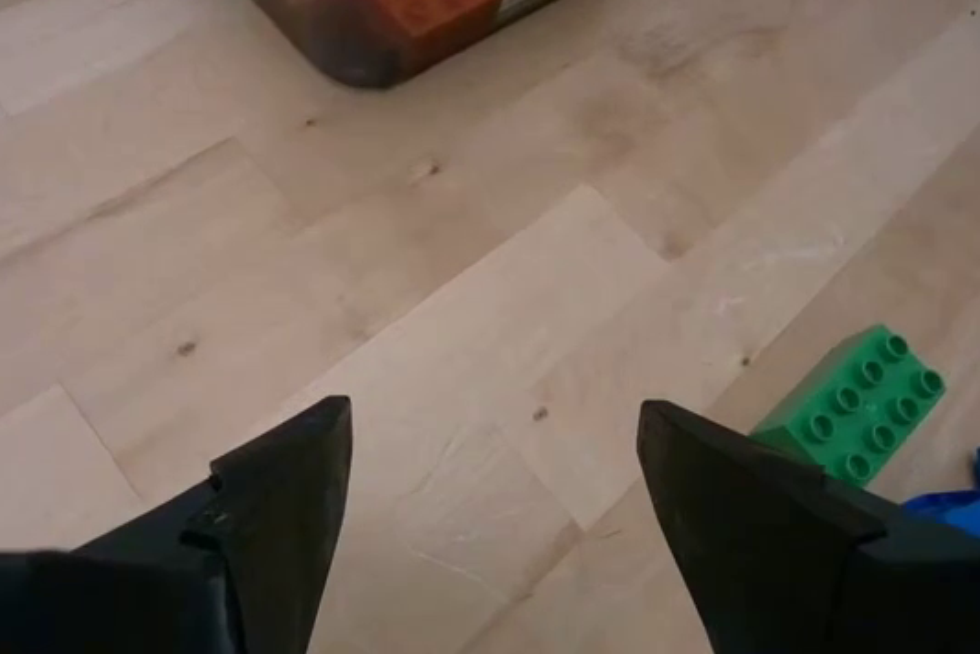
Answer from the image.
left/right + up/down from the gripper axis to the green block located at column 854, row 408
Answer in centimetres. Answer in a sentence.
Shift 13.2 centimetres right and 3.9 centimetres down.
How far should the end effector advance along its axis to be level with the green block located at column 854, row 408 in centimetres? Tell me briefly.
8.6 centimetres from the fingertips.
